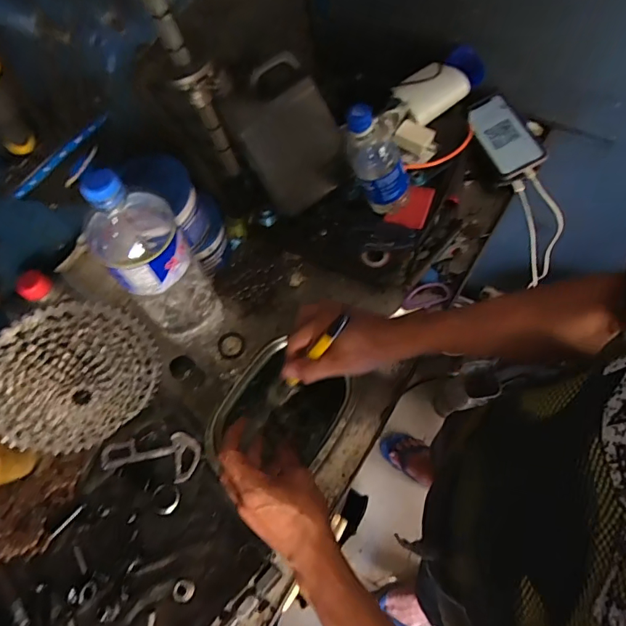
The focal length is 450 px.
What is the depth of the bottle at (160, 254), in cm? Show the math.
Opposite edges: (83, 175), (217, 326)
True size ≈ 23.7 cm
Apparent size = √((217 - 83)² + (326 - 175)²) = 202 px
Depth = focal length · true size / apparent size = 450 · 23.7 / 202 = 52.8 cm
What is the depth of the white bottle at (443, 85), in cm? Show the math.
Opposite edges: (407, 108), (479, 56)
True size ≈ 14.0 cm
Apparent size = √((479 - 407)² + (108 - 56)²) = 89 px
Depth = focal length · true size / apparent size = 450 · 14.0 / 89 = 70.8 cm
